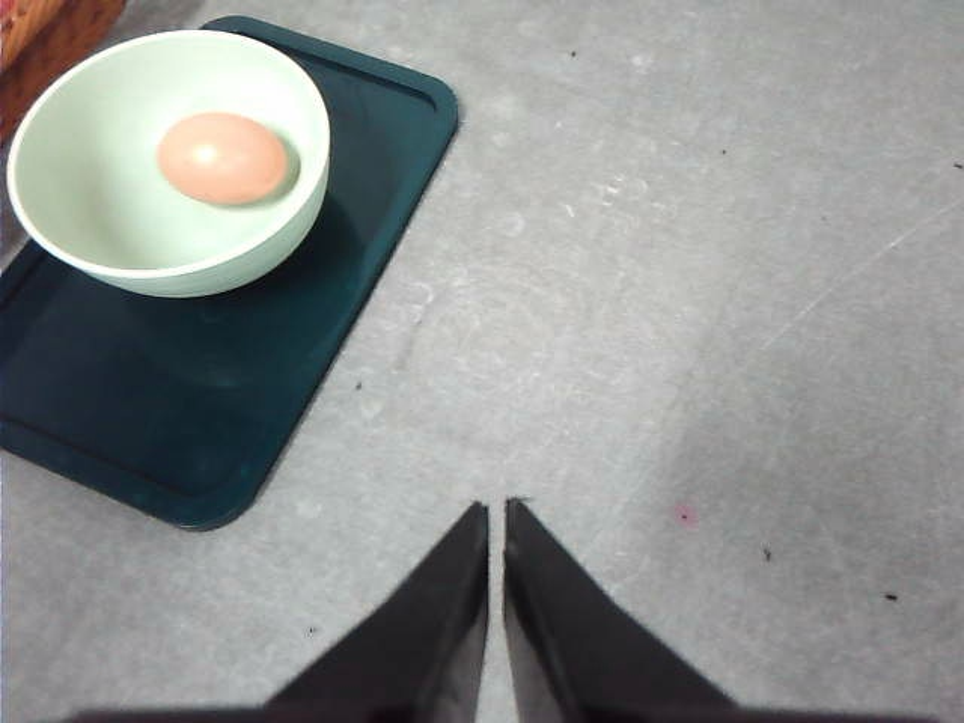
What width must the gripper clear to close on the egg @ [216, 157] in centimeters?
About 5.8 centimeters, judging by the image.
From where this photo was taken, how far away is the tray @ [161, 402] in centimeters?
31.1 centimeters.
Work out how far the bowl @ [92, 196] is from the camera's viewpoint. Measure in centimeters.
Roughly 31.9 centimeters from the viewpoint.
